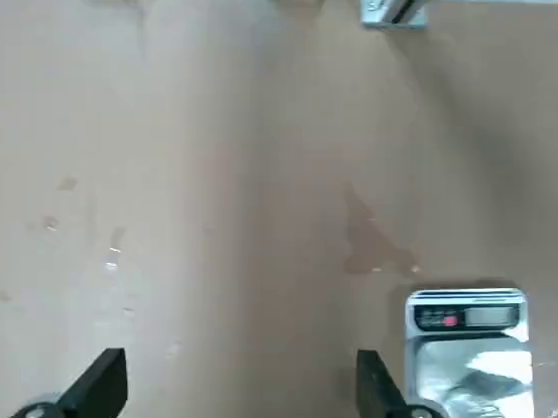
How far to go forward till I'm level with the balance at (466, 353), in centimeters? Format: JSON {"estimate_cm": 29.3}
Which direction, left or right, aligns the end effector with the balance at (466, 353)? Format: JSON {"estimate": "right"}
